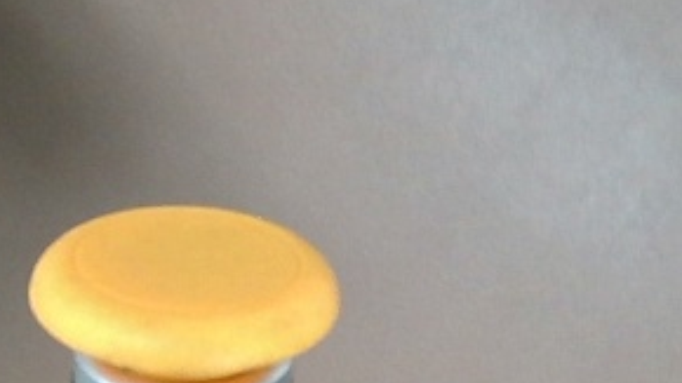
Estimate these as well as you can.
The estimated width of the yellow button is four centimetres.
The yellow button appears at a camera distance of eleven centimetres.
